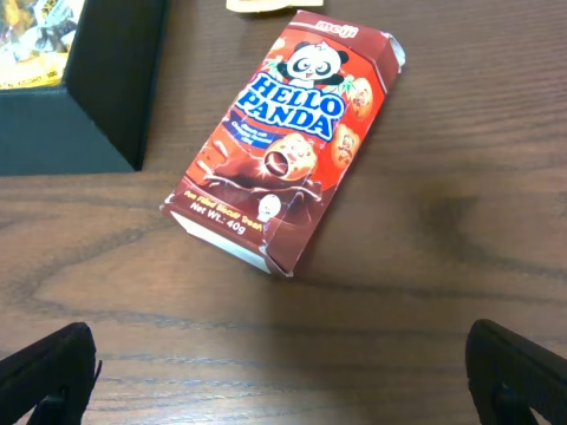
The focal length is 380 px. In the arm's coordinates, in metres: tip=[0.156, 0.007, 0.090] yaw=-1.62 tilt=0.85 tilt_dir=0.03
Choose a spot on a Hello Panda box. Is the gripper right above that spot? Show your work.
Hello Panda box: pixel (249, 198)
Spot straight below the gripper: (292, 366)
Error right in the picture: about -0.017 m
Error up in the picture: about 0.070 m
Picture right, in the arm's axes = (cos(yaw), sin(yaw)) = (cos(-1.62), sin(-1.62)) = (-0.049, -0.999)
Picture up, in the arm's axes = (-sin(yaw), cos(yaw)) = (0.999, -0.049)
Move = error right * picture right + error up * picture up = -0.017 * (-0.049, -0.999) + 0.070 * (0.999, -0.049) = (0.071, 0.014) m
Target = tip + move = (0.156, 0.007) + (0.071, 0.014) = (0.227, 0.021) m
Length of the move = sqrt(0.071^2 + 0.014^2) = 0.072 m
Lined up (within 0.02 m)? 0.072 >= 0.02, so no
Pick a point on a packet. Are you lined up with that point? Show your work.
Packet: pixel (11, 48)
Spot straight below the gripper: (292, 366)
Error right in the picture: about -0.157 m
Error up in the picture: about 0.165 m
Picture right, in the arm's axes = (cos(yaw), sin(yaw)) = (cos(-1.62), sin(-1.62)) = (-0.049, -0.999)
Picture up, in the arm's axes = (-sin(yaw), cos(yaw)) = (0.999, -0.049)
Move = error right * picture right + error up * picture up = -0.157 * (-0.049, -0.999) + 0.165 * (0.999, -0.049) = (0.173, 0.149) m
Target = tip + move = (0.156, 0.007) + (0.173, 0.149) = (0.329, 0.156) m
Length of the move = sqrt(0.173^2 + 0.149^2) = 0.228 m
Lined up (within 0.02 m)? 0.228 >= 0.02, so no
